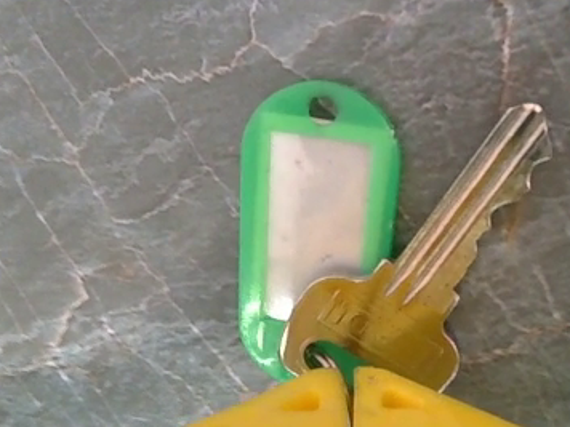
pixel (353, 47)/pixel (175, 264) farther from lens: pixel (175, 264)
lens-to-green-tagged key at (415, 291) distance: 8.7 centimeters
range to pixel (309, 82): 8.4 centimeters
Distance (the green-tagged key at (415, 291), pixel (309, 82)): 3.3 centimeters
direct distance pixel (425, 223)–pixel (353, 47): 2.6 centimeters
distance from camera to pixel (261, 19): 8.4 centimeters
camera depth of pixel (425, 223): 8.5 centimeters
